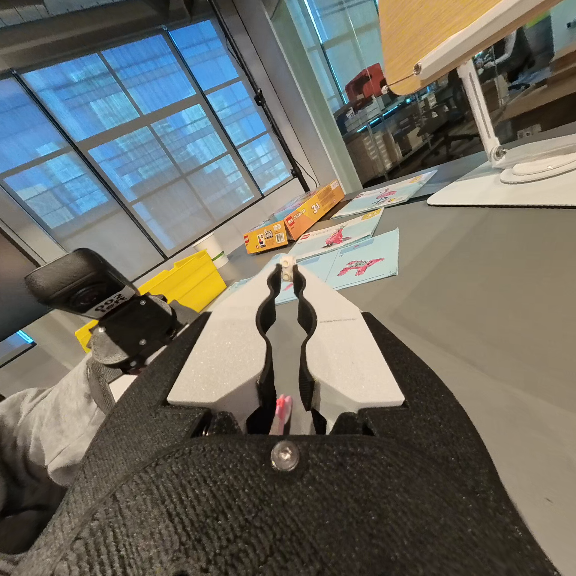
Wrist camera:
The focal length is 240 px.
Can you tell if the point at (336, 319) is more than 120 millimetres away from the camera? No.
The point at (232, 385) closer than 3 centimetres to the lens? No.
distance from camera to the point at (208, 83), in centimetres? 296.9 centimetres.
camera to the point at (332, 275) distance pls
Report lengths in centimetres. 34.1 centimetres.
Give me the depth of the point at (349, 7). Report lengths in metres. 3.786 metres.
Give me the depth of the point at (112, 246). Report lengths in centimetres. 263.9 centimetres.
